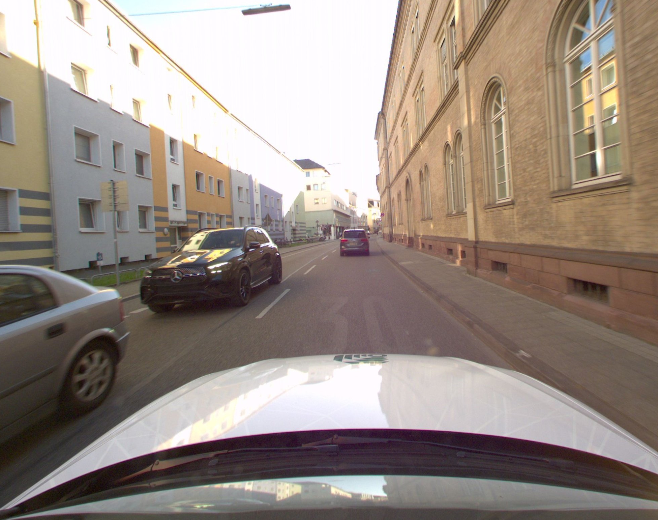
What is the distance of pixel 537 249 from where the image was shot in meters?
5.54

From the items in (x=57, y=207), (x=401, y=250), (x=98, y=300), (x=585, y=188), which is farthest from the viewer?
(x=401, y=250)

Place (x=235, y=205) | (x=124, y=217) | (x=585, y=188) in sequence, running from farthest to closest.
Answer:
(x=235, y=205) → (x=124, y=217) → (x=585, y=188)

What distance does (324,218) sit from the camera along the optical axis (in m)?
70.1

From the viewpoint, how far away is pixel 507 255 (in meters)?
6.62

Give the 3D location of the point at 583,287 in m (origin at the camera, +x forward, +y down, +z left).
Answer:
(4.65, 0.41, -3.83)

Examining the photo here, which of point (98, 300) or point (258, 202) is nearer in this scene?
point (98, 300)

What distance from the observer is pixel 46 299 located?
3160mm

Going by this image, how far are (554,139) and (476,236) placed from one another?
3.94m

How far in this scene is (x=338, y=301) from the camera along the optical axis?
7.21 meters

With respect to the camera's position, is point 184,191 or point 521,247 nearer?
point 521,247

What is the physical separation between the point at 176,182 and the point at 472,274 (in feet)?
60.0

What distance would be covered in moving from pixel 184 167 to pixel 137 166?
3.74 meters

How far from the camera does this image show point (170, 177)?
1977 centimetres

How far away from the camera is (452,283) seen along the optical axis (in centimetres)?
789

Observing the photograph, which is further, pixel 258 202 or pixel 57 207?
pixel 258 202

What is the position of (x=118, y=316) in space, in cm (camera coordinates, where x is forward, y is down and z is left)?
(355, 54, 209)

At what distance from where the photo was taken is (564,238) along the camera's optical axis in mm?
4775

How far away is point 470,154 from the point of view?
27.5ft

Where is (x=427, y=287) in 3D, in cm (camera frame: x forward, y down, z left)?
(782, 64, -240)

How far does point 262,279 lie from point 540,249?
21.2 ft

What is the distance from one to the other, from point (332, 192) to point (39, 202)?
61.0 meters

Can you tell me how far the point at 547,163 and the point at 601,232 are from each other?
62.5 inches
